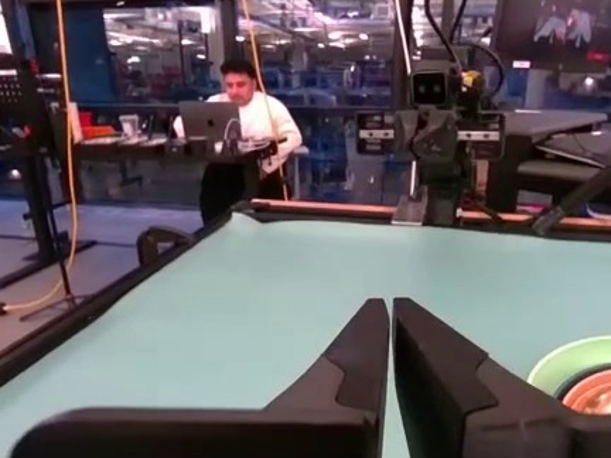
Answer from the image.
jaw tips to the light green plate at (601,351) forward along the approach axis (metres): 0.22
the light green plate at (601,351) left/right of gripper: right
